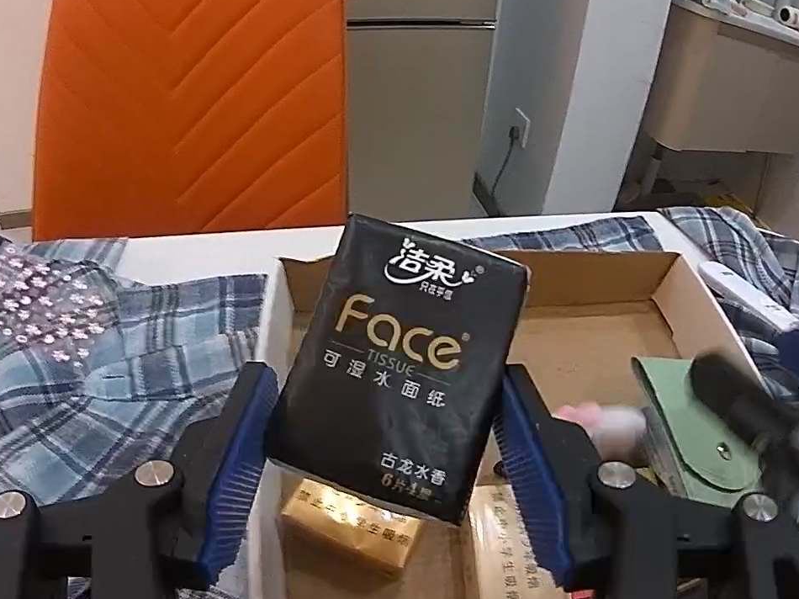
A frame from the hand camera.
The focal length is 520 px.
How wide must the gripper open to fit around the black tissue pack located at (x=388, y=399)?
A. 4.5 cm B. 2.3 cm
A.
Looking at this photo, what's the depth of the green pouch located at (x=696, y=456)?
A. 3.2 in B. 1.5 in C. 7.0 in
C.
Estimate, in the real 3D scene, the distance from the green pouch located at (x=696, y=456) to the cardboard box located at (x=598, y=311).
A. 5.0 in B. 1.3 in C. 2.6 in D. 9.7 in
A.
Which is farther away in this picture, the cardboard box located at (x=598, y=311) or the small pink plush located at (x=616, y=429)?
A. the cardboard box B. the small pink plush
A.
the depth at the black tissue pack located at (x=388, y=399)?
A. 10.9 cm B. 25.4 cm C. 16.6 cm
A.
